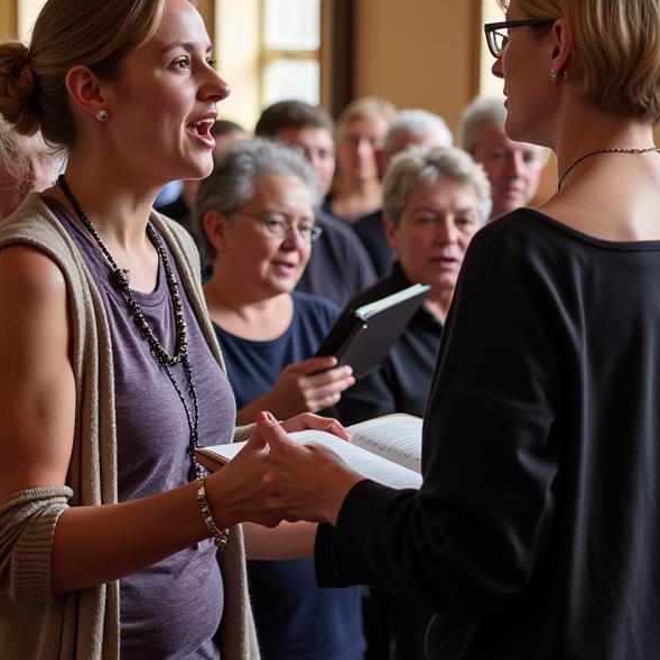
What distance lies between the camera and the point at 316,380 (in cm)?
258

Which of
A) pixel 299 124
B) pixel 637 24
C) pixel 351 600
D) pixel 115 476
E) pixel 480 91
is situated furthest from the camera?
pixel 480 91

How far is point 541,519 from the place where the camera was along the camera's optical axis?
134 cm

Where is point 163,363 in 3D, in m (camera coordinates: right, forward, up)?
(-0.19, 1.76, -0.04)

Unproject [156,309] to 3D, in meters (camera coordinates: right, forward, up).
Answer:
(-0.20, 1.79, 0.02)

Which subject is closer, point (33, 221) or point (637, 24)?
point (637, 24)

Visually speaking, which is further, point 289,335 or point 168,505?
point 289,335

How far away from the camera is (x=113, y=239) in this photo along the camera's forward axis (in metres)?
1.78

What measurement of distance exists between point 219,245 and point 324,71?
5686 millimetres

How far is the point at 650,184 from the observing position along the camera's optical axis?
142 cm

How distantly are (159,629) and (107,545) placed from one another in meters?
0.20

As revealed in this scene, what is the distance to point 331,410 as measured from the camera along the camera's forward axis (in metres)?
3.02

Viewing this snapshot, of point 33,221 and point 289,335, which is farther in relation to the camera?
point 289,335

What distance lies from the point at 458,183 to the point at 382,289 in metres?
0.32

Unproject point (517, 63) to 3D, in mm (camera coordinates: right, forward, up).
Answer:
(175, 1450, 250)

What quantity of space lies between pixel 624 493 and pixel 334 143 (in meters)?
4.93

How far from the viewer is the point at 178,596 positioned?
5.70 ft

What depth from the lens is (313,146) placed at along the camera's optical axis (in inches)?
206

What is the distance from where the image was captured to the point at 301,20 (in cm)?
938

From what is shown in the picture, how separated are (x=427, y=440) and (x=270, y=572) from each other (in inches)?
58.7

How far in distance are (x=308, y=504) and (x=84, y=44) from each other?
593 mm

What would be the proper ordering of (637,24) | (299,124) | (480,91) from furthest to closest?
(480,91) > (299,124) > (637,24)

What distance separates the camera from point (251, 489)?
1.55 meters
